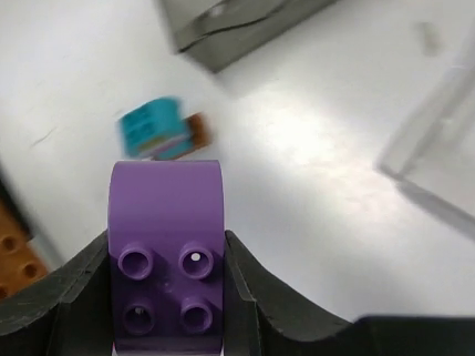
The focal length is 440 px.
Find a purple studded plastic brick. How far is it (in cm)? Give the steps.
Position in the image: (166, 205)
Edges: (166, 161), (166, 355)
Span in pixels = 355 - 161 = 194 px
Physical span ~ 5.5 cm
Depth = focal length * physical span / span in pixels = 440 * 5.5 / 194 = 12.5 cm
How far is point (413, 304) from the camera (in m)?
0.31
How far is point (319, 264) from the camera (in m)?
0.34
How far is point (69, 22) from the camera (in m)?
0.54
